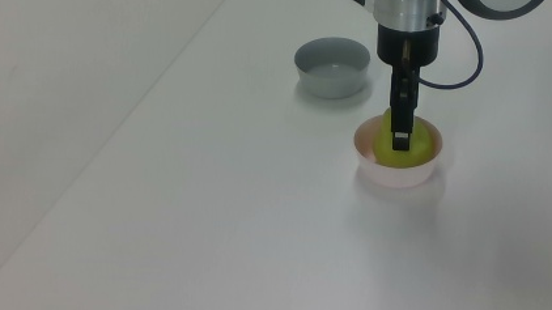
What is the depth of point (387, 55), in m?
0.954
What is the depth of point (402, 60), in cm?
94.7
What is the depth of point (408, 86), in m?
0.959
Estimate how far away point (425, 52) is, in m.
0.943
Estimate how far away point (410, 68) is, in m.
0.950
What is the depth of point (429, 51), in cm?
94.7
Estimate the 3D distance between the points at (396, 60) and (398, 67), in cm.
0.9
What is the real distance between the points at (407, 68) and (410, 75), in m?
0.010
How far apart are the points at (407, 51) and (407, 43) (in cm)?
0.9
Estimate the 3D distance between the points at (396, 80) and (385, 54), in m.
0.035
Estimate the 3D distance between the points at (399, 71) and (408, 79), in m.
0.015
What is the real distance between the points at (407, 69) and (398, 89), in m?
0.028
